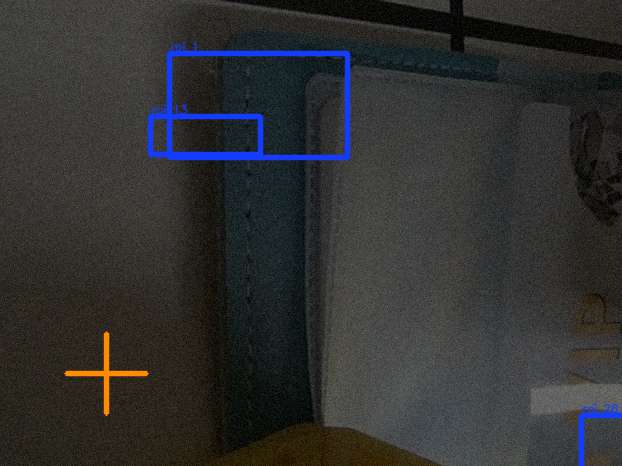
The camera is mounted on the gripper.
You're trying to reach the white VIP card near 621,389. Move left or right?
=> right
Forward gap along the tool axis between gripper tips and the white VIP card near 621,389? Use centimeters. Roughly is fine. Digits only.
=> 3
